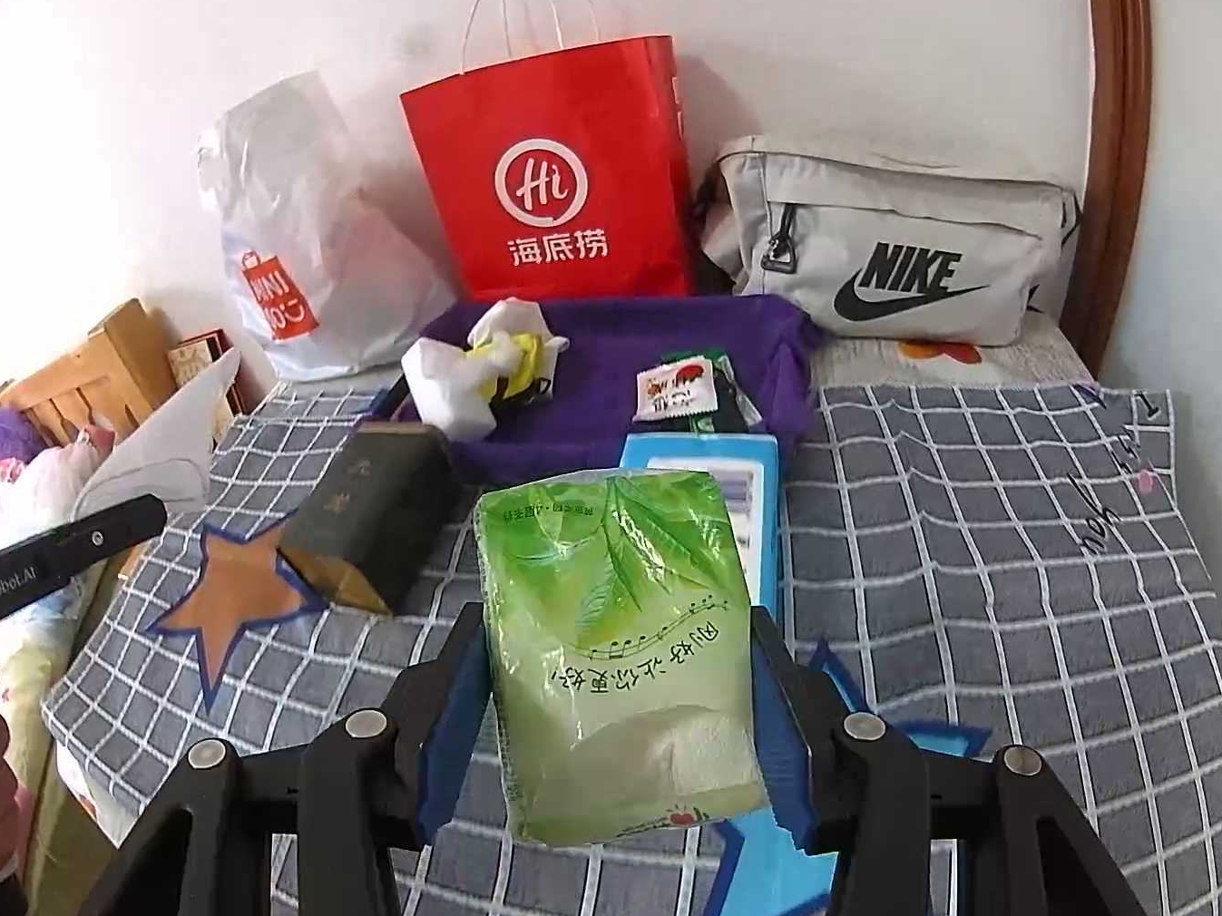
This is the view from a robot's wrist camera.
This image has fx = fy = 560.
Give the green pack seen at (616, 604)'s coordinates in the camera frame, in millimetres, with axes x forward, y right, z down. 105, 0, 25
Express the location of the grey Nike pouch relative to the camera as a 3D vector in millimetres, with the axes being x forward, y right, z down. 402, 215, -192
